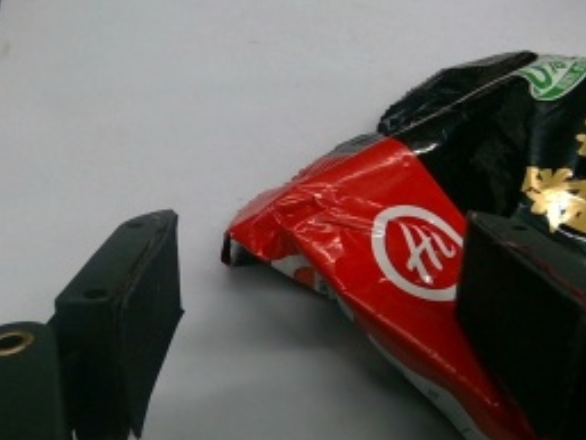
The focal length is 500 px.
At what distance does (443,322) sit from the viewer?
0.351 ft

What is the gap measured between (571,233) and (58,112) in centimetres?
17.8

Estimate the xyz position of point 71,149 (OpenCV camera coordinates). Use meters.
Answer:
(-0.079, -0.025, 0.174)

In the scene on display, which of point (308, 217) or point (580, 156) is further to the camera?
point (580, 156)

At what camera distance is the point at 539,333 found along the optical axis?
0.236 feet

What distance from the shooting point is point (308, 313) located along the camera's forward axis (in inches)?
5.27

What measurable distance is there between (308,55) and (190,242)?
0.375ft

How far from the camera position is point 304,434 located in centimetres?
11.3

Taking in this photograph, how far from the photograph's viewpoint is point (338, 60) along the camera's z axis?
0.218 m

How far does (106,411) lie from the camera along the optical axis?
6.8 cm

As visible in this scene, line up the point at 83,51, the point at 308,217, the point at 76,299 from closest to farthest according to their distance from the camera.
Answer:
the point at 76,299, the point at 308,217, the point at 83,51

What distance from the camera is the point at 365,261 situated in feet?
0.365

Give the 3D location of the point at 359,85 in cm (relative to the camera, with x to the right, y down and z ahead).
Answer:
(2.7, -5.6, 20.7)

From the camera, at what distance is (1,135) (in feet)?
0.581

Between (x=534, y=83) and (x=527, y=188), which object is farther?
(x=534, y=83)

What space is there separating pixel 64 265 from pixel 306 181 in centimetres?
7.5

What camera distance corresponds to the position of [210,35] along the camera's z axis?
229 mm

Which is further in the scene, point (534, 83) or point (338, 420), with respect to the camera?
point (534, 83)

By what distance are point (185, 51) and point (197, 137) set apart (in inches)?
2.44

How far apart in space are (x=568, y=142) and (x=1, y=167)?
0.182 metres

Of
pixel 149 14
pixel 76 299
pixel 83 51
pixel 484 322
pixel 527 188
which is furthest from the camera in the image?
pixel 149 14

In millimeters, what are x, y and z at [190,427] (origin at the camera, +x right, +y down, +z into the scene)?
(-24, 48, 112)
